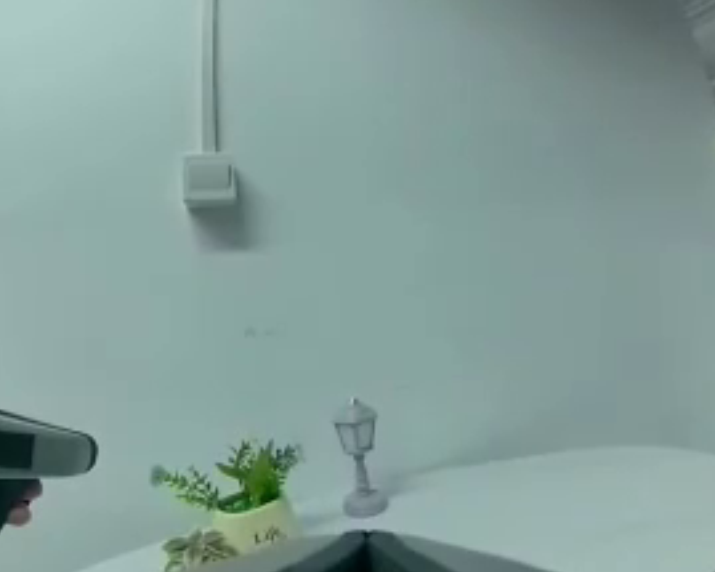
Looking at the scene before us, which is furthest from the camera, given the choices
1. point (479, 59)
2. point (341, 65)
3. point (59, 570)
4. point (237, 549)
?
point (479, 59)

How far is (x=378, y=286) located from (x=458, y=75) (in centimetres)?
56.0

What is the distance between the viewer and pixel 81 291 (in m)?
0.620

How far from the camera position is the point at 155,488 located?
602mm

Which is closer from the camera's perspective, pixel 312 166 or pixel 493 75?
pixel 312 166

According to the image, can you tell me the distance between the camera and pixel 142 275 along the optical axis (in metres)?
0.654

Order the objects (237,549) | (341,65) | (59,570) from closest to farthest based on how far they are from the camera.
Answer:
(237,549) < (59,570) < (341,65)

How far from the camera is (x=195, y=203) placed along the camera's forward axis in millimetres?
667

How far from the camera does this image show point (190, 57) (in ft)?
2.391

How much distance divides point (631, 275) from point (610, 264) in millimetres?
99

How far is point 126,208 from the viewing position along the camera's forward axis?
2.169ft

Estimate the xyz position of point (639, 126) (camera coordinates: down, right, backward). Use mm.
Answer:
(-545, 906, -1127)

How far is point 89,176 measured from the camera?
25.53 inches

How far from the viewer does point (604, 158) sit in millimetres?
1040

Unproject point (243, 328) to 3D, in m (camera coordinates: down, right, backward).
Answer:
(0.072, -0.201, -0.693)

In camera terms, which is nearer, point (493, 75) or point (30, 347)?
point (30, 347)

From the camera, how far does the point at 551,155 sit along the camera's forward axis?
3.183 feet

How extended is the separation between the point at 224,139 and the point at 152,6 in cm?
35.7

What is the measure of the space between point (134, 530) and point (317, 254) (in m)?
0.601

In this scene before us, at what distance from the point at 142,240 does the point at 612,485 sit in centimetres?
91.2

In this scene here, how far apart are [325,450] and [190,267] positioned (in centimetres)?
41.0

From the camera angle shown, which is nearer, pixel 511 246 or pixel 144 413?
pixel 144 413

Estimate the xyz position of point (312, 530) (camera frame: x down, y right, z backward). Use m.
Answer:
(0.379, -0.074, -0.557)
